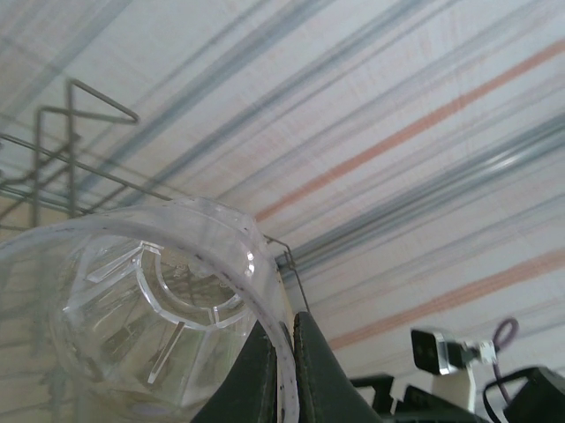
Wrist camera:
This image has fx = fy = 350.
| sensor-to-surface at (416, 131) distance (cm) | 66 |
| the surface at (394, 82) distance to camera (cm) | 52 |
| the surface at (331, 164) or the surface at (445, 12) nearer camera | surface at (445, 12) |
